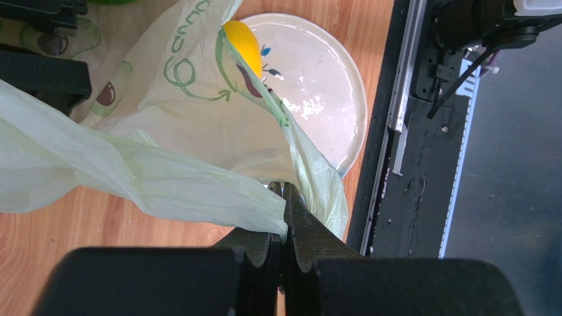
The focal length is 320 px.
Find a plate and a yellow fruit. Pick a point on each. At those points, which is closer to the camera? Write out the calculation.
Plate: at (311, 73), depth: about 35.3 cm
Yellow fruit: at (240, 35), depth: about 27.2 cm
Depths: 27.2 < 35.3
Closer to the camera: yellow fruit
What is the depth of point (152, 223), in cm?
31.4
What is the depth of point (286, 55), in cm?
34.1
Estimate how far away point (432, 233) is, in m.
0.44
